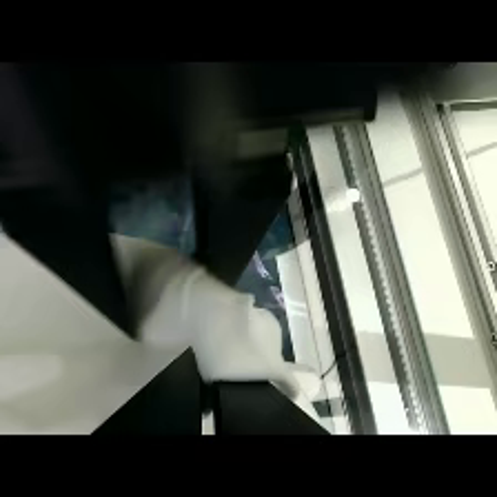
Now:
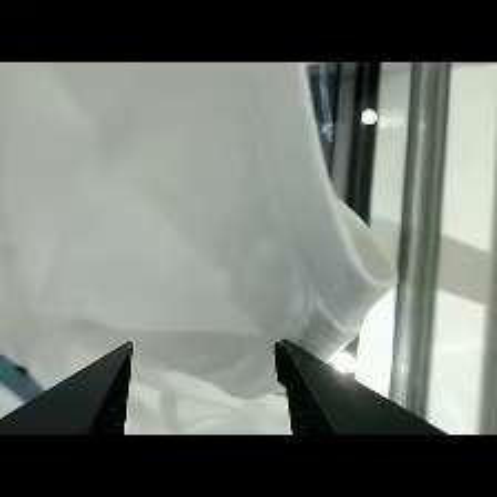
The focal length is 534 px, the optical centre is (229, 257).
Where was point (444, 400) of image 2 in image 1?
out of view
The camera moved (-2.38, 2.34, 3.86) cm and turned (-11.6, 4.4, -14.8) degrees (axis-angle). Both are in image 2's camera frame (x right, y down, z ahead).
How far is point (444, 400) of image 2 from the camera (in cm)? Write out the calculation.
Same point in image 1: out of view, so can't triangulate
Estimated depth ≈ 37.1 cm
